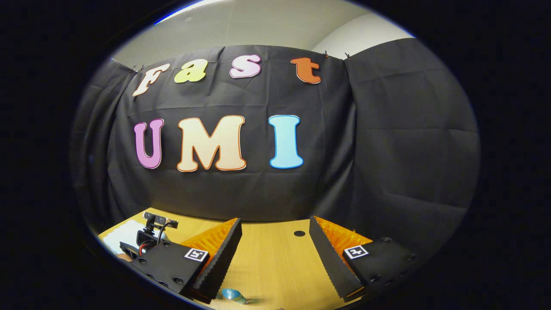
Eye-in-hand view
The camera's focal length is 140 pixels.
Determine whether the surface at <279, 100> is located at a distance greater than 100 centimetres from the camera.
No
Determine whether the black cloth wall at pixel <387, 150> is located at a distance greater than 40 centimetres from the camera.
Yes
Determine whether the surface at <368, 110> is located at a distance greater than 50 centimetres from the camera.
Yes
Determine whether the surface at <382, 121> is located at a distance greater than 100 centimetres from the camera.
No
